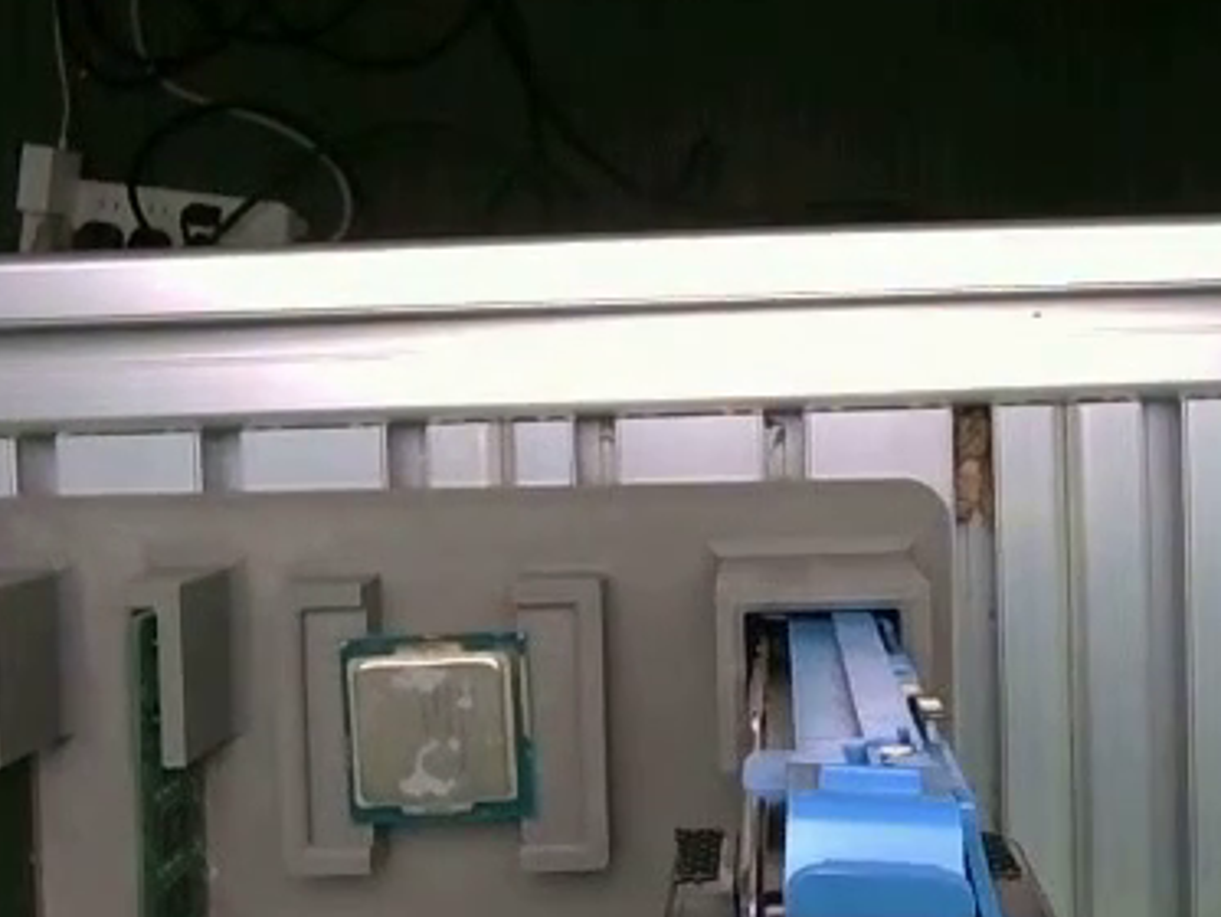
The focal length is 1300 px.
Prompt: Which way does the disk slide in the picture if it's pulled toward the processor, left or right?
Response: left

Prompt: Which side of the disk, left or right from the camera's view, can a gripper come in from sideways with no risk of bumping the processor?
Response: right

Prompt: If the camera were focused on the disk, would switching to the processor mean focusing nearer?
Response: no

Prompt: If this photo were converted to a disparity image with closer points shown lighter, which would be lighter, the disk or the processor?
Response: the disk

